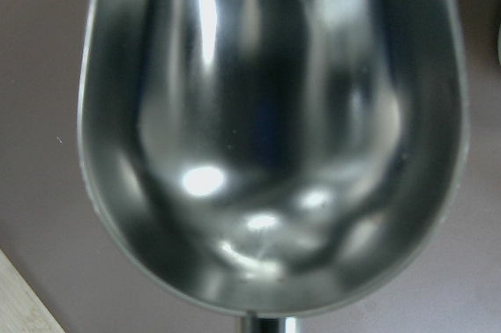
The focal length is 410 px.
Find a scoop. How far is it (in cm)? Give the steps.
Position in the image: (272, 129)
Endpoints: (88, 192), (450, 192)
Apparent size = 450 - 88 = 362 px
Physical size ≈ 9.0 cm
Distance from the camera = focal length * physical size / apparent size = 410 * 9.0 / 362 = 10.2 cm
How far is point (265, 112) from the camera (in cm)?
10.8
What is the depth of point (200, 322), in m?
0.366
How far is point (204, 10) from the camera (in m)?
0.110
